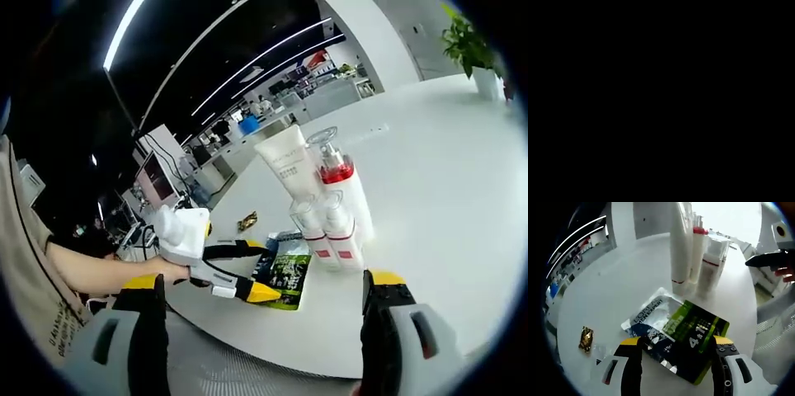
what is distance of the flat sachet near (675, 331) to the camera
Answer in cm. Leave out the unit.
12.5
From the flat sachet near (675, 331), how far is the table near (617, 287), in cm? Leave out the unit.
20.0
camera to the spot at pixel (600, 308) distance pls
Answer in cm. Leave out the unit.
15.6
